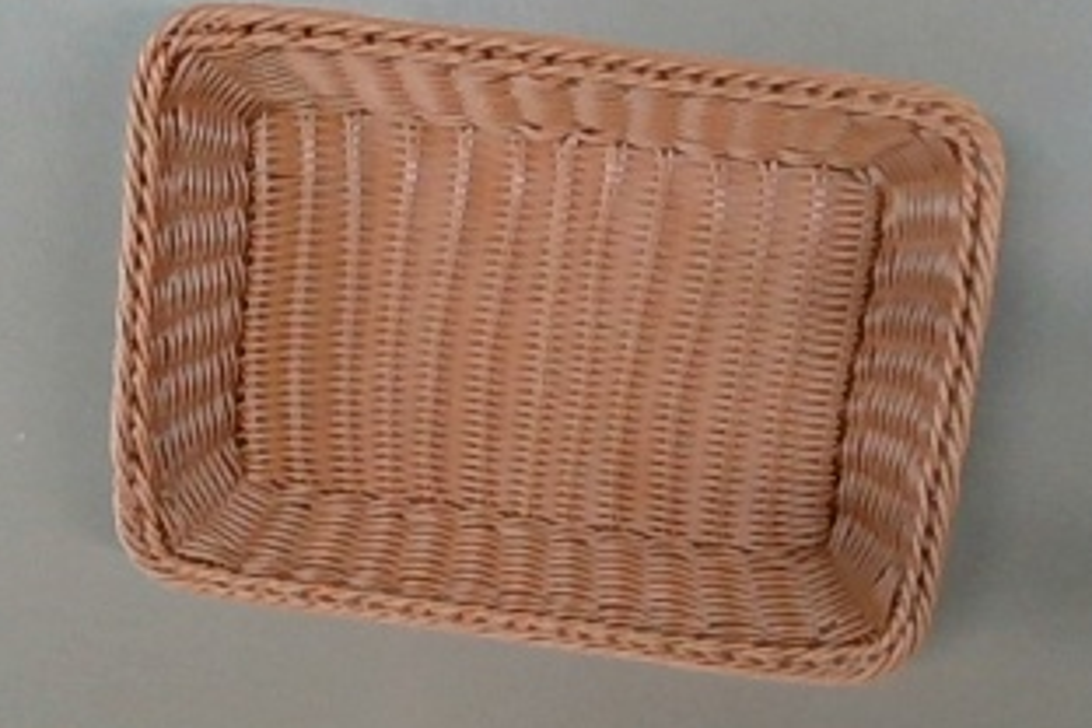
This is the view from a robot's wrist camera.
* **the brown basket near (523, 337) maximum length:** 34.4 centimetres
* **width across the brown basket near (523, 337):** 24.4 centimetres
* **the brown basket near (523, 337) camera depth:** 60.5 centimetres
